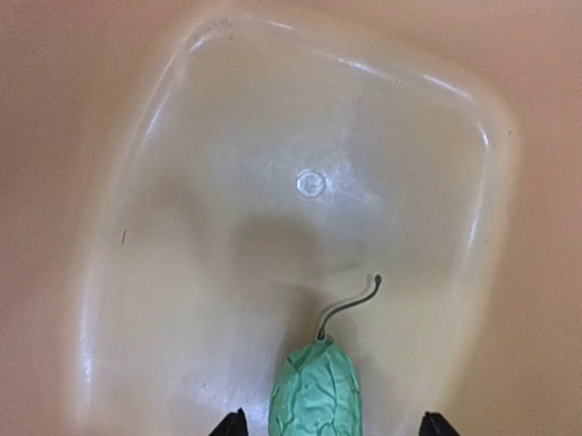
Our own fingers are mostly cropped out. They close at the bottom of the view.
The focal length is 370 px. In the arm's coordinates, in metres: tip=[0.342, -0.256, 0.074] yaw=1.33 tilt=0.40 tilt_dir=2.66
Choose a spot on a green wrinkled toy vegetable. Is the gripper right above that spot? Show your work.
Green wrinkled toy vegetable: at (315, 412)
Where the gripper would land: (324, 381)
Gap right in the picture ≈ -0.003 m
Gap up in the picture ≈ -0.011 m
Picture right, in the arm's axes = (cos(yaw), sin(yaw)) = (cos(1.33), sin(1.33)) = (0.238, 0.971)
Picture up, in the arm's axes = (-sin(yaw), cos(yaw)) = (-0.971, 0.238)
Move = gap right × picture right + gap up × picture up = -0.003 × (0.238, 0.971) + (-0.011) × (-0.971, 0.238) = (0.010, -0.006) m
Target = tip + move = (0.342, -0.256) + (0.010, -0.006) = (0.352, -0.262) m
Distance to move = √(0.010² + (-0.006)²) = 0.012 m
Lined up (within 0.02 m)? 0.012 < 0.02, so yes
